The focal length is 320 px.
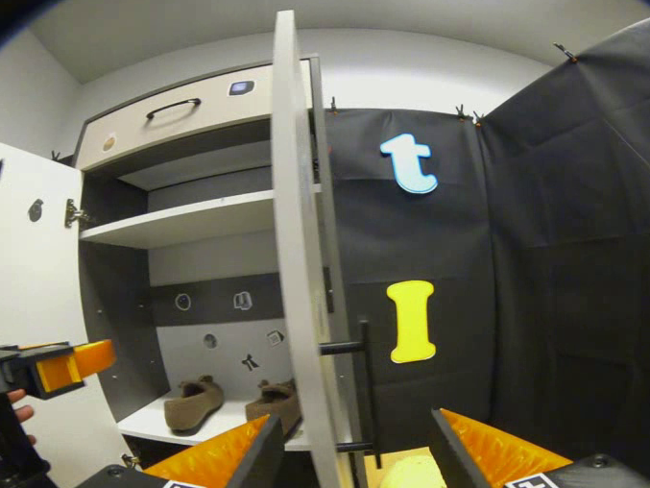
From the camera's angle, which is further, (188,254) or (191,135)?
(188,254)

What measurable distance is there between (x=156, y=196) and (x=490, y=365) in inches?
52.91

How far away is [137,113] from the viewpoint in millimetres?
492

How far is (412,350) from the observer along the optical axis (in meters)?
1.017

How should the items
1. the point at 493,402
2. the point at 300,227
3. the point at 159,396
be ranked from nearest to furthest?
1. the point at 300,227
2. the point at 159,396
3. the point at 493,402

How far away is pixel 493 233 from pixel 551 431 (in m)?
0.887

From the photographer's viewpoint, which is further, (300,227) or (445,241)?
(445,241)

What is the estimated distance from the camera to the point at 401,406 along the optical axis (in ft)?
3.225

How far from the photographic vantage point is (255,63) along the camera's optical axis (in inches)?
20.10

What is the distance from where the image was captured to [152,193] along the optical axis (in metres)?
0.757

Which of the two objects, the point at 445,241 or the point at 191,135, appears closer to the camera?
the point at 191,135

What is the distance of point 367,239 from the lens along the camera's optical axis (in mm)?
1066

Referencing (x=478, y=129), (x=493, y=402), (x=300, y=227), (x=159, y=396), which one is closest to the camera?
(x=300, y=227)

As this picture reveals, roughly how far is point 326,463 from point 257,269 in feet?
2.042

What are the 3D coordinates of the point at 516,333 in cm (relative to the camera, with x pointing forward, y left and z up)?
(91.9, -69.6, -35.5)

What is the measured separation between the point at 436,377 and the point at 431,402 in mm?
123

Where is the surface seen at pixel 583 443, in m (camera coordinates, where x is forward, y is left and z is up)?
(0.487, -0.794, -0.670)

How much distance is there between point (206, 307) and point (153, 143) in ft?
1.558

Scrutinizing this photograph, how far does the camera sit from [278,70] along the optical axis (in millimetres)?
202

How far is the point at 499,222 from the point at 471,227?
11.6 centimetres

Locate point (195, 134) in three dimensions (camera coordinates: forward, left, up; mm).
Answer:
(482, 231, 226)

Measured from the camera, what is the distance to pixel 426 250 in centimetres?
107.1

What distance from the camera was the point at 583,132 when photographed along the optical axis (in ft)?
1.984
